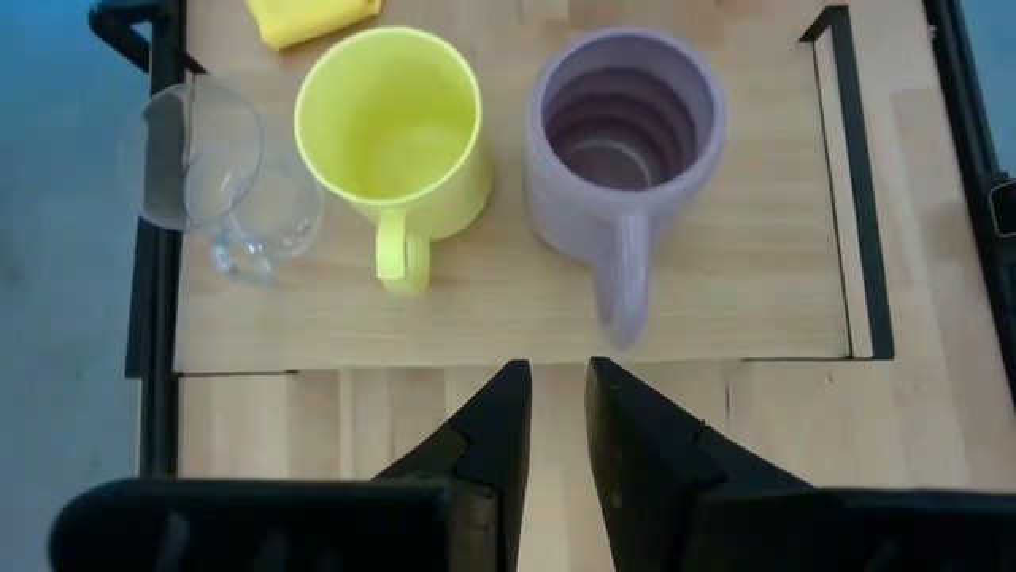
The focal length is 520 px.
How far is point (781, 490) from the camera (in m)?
0.055
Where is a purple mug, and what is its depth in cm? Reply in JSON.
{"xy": [626, 118], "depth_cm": 27.2}
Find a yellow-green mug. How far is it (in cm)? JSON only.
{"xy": [389, 112], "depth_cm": 28.5}
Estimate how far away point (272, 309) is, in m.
0.310
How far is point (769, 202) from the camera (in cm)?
30.8
